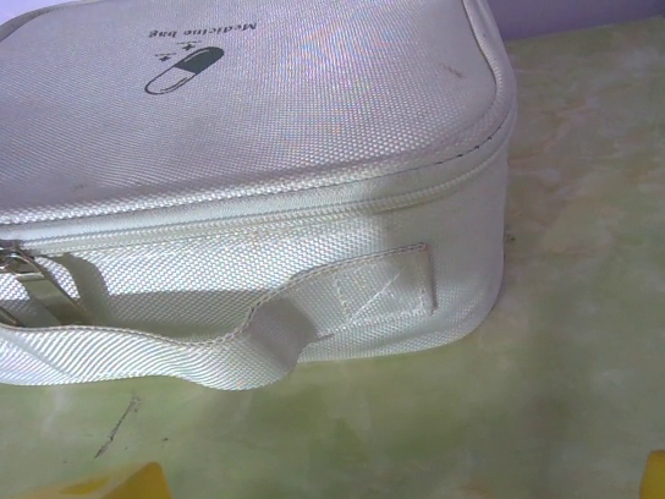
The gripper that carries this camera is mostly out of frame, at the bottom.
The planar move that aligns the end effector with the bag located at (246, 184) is 4.3 centimetres to the left and 4.5 centimetres up.
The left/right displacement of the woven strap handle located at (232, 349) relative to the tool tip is 5.1 centimetres to the left.
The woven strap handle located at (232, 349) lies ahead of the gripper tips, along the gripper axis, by 5.5 centimetres.
